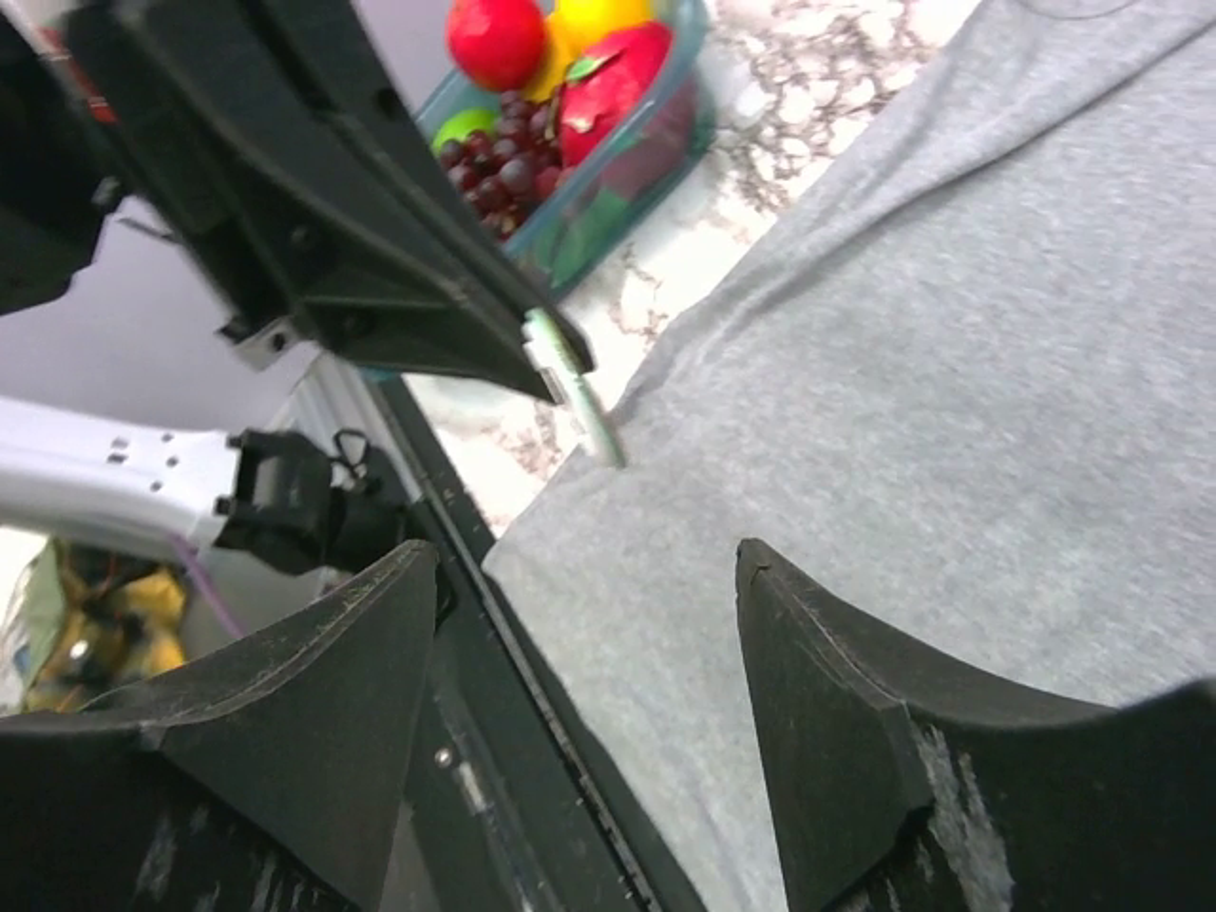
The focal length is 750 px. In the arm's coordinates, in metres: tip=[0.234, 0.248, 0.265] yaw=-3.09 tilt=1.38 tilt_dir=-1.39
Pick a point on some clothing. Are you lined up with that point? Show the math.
Clothing: at (943, 390)
Where the gripper would land, going straight down: (926, 707)
Offset right in the image ≈ 0.039 m
Offset up in the image ≈ 0.149 m
Image right, in the arm's axes = (cos(yaw), sin(yaw)) = (cos(-3.09), sin(-3.09)) = (-0.999, -0.052)
Image up, in the arm's axes = (-sin(yaw), cos(yaw)) = (0.052, -0.999)
Move = offset right × image right + offset up × image up = 0.039 × (-0.999, -0.052) + 0.149 × (0.052, -0.999) = (-0.031, -0.151) m
Target = tip + move = (0.234, 0.248) + (-0.031, -0.151) = (0.203, 0.097) m
Length of the move = √((-0.031)² + (-0.151)²) = 0.154 m
Lined up (within 0.02 m)? 0.154 ≥ 0.02, so no
